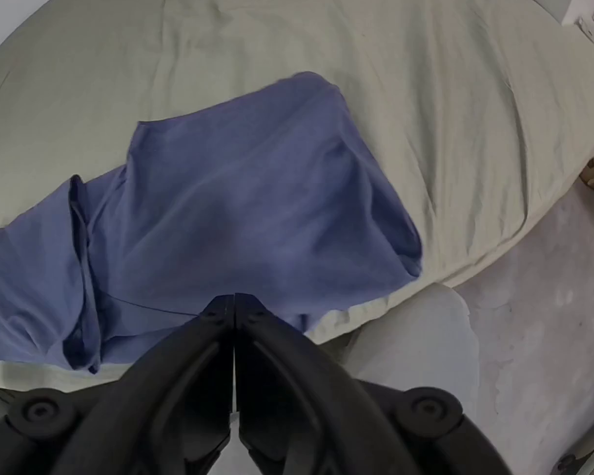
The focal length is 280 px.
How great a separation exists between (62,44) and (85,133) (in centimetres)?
31.6

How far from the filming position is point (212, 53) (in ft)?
0.755

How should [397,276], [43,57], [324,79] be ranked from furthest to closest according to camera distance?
[43,57] > [324,79] > [397,276]

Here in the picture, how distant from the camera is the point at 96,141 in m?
0.219

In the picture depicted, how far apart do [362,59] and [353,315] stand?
211 millimetres

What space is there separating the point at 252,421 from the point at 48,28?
0.826 m

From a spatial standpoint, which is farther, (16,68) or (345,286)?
(16,68)

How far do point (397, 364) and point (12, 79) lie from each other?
2.561 ft

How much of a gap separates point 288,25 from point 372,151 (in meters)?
0.170

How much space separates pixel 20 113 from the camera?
0.254 meters

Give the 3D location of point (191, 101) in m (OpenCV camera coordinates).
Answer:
(-0.093, -0.123, 0.217)

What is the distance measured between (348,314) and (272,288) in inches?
2.06

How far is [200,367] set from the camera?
0.070 metres

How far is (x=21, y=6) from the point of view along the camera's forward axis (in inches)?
14.47

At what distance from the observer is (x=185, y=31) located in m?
0.244

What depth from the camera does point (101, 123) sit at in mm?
224

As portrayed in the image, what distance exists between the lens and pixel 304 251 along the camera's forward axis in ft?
0.547

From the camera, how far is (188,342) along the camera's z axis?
0.075 meters

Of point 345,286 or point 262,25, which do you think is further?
point 262,25

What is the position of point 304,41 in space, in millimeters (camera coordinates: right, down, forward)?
(17, -187, 224)

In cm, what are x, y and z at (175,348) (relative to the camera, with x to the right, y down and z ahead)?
(-3.3, 3.3, 7.1)

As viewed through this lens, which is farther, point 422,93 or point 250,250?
point 422,93

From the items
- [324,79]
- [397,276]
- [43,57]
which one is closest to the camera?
[397,276]
